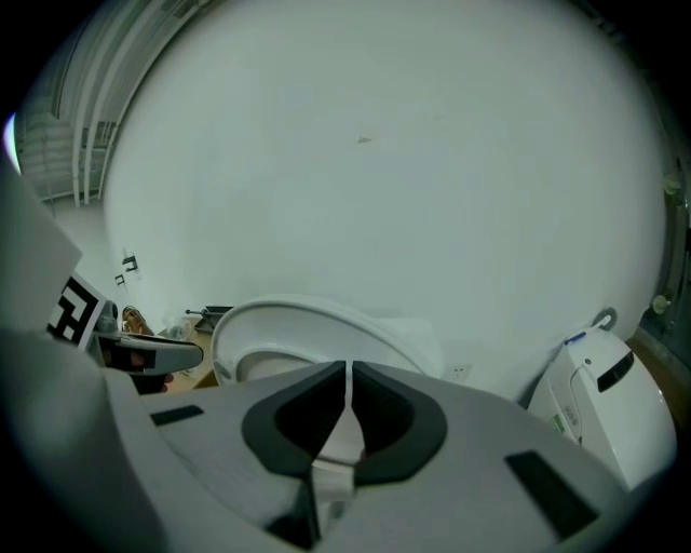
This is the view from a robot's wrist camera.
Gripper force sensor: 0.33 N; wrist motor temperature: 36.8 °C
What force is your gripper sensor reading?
My gripper force sensor reads 0.33 N.
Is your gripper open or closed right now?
My gripper looks closed or very nearly closed.
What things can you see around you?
White wall, curved white fixture, white appliance, wall socket, black-and-white marker, gripper
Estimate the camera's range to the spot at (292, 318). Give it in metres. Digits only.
0.155
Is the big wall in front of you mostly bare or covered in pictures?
Mostly bare
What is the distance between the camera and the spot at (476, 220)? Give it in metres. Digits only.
0.261
